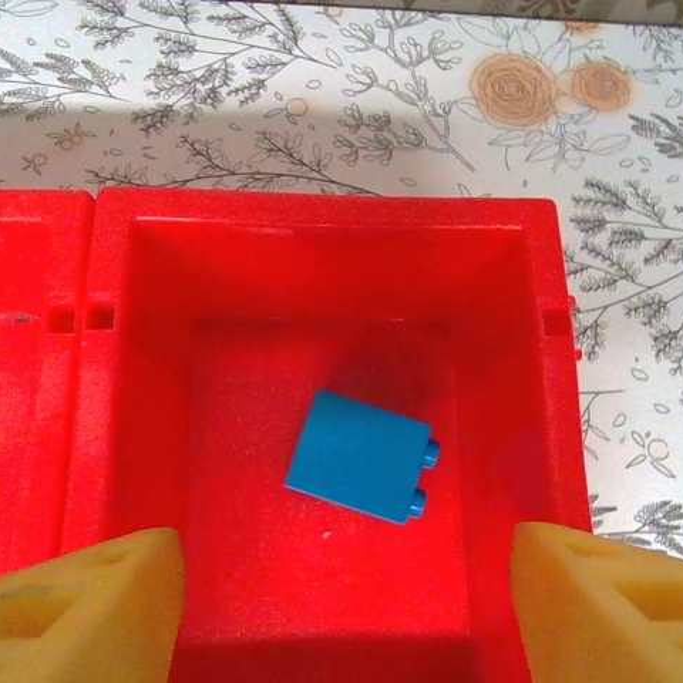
- Turn this picture through a full turn: is the floral cloth at (655,131) then on the right or left of it?
[1] right
[2] left
- 1
- With the camera turning leftward, would whatever is at the centre of the current view leave the shot earlier or later than the floral cloth at (655,131)?
[1] earlier
[2] later
- 2
